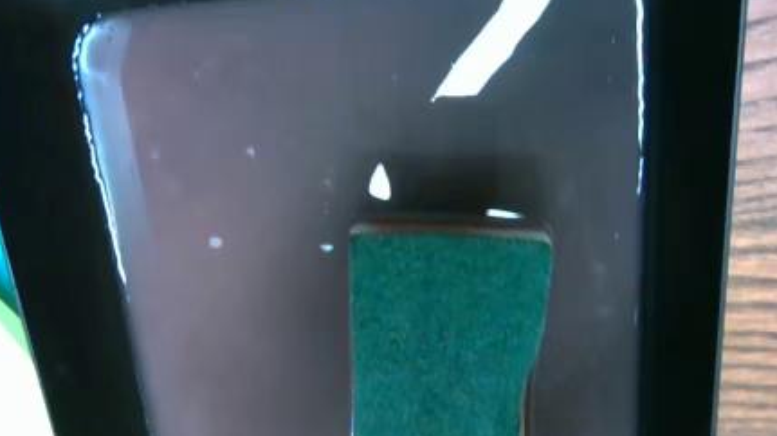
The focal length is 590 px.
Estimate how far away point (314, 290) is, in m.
0.19
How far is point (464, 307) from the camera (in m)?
0.16
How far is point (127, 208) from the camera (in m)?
0.19
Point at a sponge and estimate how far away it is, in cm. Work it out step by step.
Location: (449, 281)
Opposite edges: (354, 379), (527, 379)
Span in pixels = 527 - 354 = 173 px
True span ≈ 5.0 cm
Distance from the camera = focal length × true span / span in pixels = 590 × 5.0 / 173 = 17.1 cm
